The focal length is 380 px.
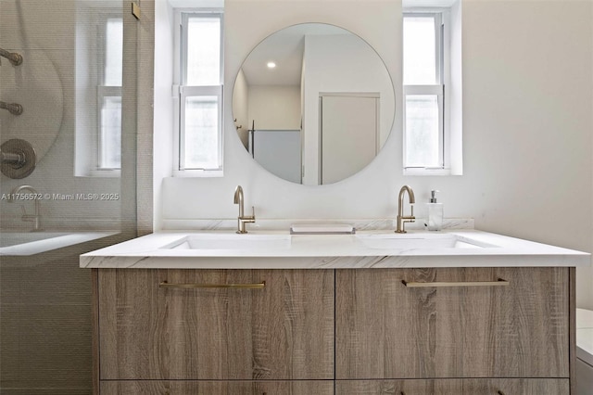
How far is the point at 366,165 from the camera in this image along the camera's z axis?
1.81 metres

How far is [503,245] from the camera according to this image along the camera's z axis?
130cm

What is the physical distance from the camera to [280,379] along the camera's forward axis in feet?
3.62

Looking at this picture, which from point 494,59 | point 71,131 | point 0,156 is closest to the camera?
point 0,156

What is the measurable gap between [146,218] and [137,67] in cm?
65

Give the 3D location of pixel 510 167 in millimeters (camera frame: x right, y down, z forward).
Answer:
(1011, -142, 1805)

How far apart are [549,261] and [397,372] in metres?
0.54

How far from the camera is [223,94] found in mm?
1839

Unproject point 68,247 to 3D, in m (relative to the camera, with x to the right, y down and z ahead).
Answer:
(-0.78, 0.17, 1.32)

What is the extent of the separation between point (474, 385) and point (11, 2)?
1.69 meters

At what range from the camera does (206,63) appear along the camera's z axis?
1.92 meters

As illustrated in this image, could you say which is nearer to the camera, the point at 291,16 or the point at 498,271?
the point at 498,271

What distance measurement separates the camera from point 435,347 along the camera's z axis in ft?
3.62

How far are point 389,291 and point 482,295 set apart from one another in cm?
27

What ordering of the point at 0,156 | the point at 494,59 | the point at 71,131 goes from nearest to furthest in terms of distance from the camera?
the point at 0,156, the point at 71,131, the point at 494,59

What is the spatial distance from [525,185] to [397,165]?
0.61 m

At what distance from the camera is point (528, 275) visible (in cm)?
111

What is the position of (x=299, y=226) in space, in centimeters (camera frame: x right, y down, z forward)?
(1, 13, 170)

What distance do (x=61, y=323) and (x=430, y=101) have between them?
6.03 ft

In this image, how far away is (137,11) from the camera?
1.61 metres

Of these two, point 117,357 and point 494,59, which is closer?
point 117,357

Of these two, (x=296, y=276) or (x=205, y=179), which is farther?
(x=205, y=179)

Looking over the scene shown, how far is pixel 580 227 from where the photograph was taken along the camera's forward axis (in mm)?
1805
